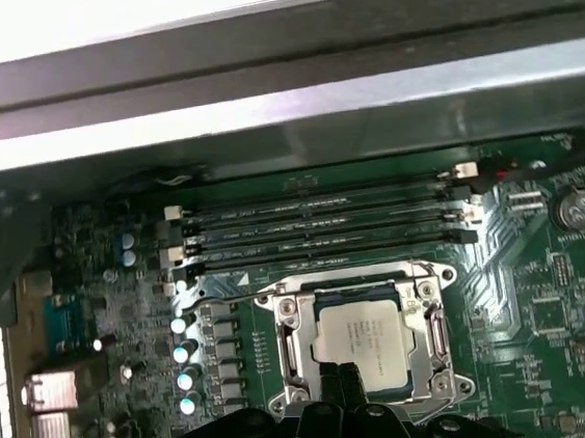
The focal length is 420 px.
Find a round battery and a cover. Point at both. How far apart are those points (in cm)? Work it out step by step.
Round battery: at (577, 210), depth ≈ 19.7 cm
Cover: at (431, 329), depth ≈ 19.9 cm
Difference in the image plane ≈ 9.0 cm
Depth difference = 19.9 - 19.7 = 0.2 cm
Total distance = √(difference in the image plane² + depth difference²) = √(9.0² + 0.2²) = 9.0 cm
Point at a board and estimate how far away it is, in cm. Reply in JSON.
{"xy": [564, 303], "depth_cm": 20.0}
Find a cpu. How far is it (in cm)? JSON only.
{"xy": [366, 336], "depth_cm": 20.0}
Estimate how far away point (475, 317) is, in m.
0.203
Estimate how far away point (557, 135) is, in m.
0.204
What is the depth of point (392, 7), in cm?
6.5
